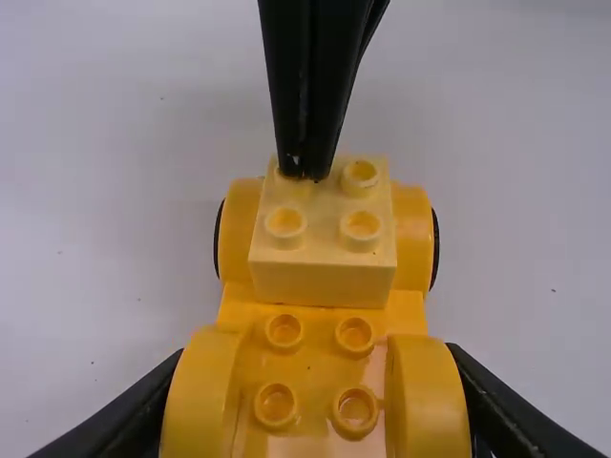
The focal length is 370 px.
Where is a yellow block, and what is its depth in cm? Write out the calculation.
Position in the image: (323, 243)
Endpoints: (254, 232), (394, 232)
Apparent span = 394 - 254 = 140 px
Real span: about 3.2 cm
Depth = focal length * real span / apparent span = 370 * 3.2 / 140 = 8.5 cm
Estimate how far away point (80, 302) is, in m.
0.11
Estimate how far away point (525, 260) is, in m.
0.12
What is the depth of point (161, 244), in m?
0.13
